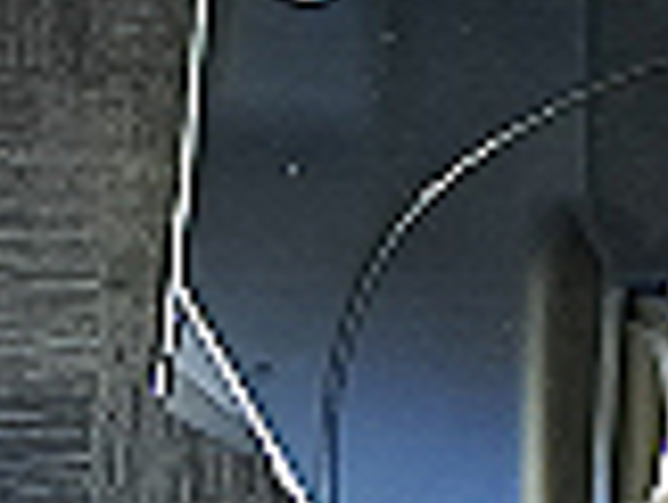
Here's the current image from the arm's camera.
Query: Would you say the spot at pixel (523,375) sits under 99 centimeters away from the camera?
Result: Yep.
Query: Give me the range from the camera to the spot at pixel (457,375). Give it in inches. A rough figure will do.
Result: 16
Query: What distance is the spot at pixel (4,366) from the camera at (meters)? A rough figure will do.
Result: 0.67
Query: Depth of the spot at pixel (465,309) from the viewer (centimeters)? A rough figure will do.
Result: 40
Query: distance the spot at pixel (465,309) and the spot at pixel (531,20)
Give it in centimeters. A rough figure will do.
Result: 18
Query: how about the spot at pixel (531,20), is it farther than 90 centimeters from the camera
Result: Nope.
